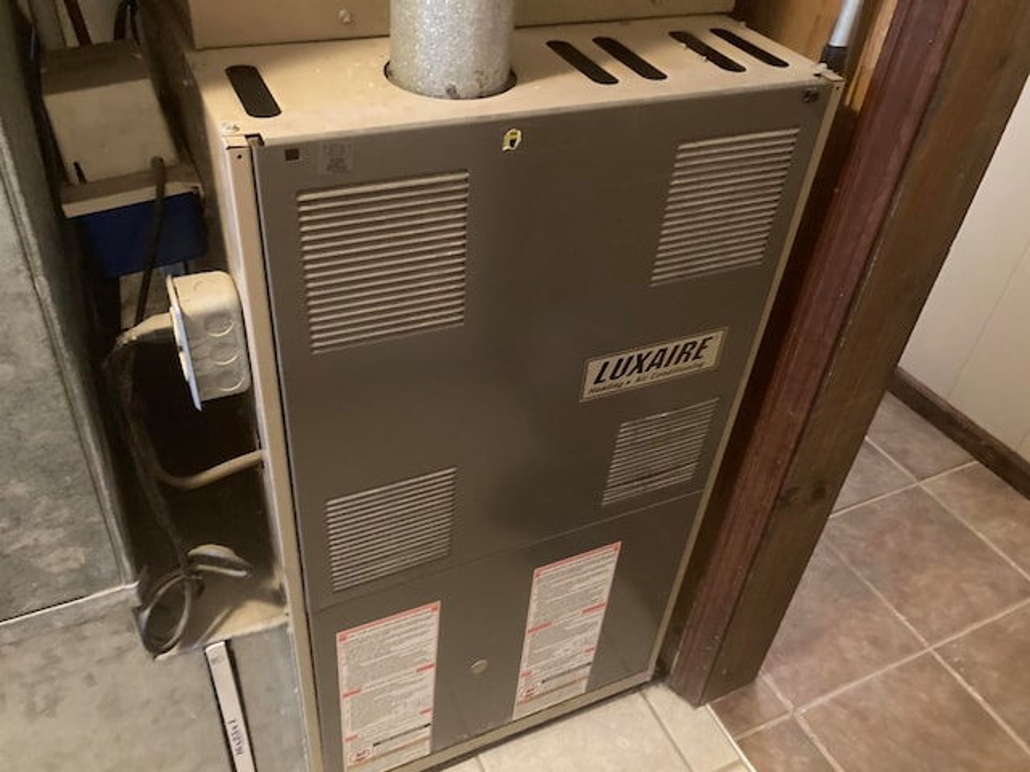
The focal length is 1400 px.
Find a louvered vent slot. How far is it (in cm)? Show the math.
Position in the image: (383, 258)
Edge pixels: (308, 322), (467, 188)
Size in the image = √((467 - 308)² + (322 - 188)²) = 208 px
True size ≈ 19.5 cm
Distance = focal length · true size / size in the image = 1400 · 19.5 / 208 = 131.2 cm
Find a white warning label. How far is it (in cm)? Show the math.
Position in the image: (564, 628)
Edge pixels: (528, 714), (593, 550)
Size in the image = √((593 - 528)² + (714 - 550)²) = 176 px
True size ≈ 23.2 cm
Distance = focal length · true size / size in the image = 1400 · 23.2 / 176 = 184.5 cm
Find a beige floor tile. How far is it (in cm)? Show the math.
Position in the image: (834, 632)
Edge pixels: (782, 693), (869, 589)
Size in the image = √((869 - 782)² + (693 - 589)²) = 136 px
True size ≈ 21.6 cm
Distance = focal length · true size / size in the image = 1400 · 21.6 / 136 = 222.4 cm
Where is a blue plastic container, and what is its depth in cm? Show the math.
Position in the image: (134, 230)
Edge pixels: (86, 245), (203, 224)
Size in the image = √((203 - 86)² + (245 - 224)²) = 119 px
True size ≈ 12.5 cm
Distance = focal length · true size / size in the image = 1400 · 12.5 / 119 = 147.1 cm
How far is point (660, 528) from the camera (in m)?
1.781
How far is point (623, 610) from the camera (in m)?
1.881
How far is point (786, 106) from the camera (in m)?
1.408
